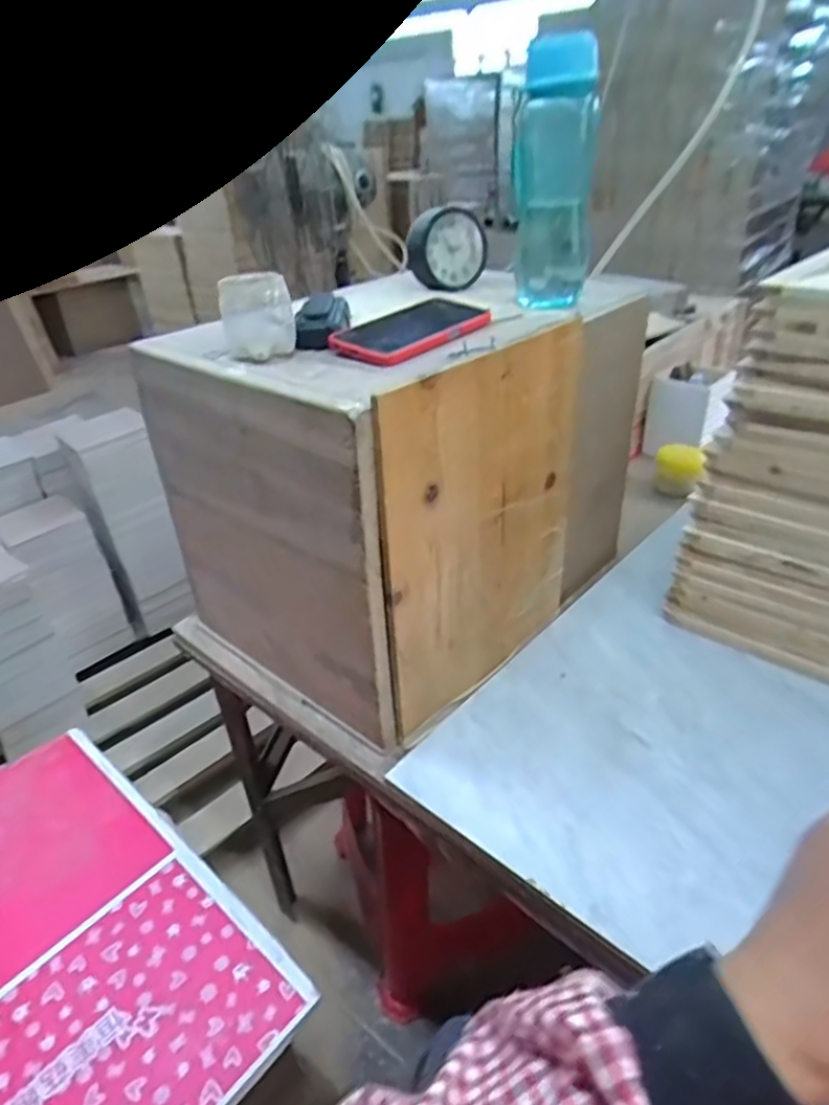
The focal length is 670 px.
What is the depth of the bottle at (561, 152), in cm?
68.7
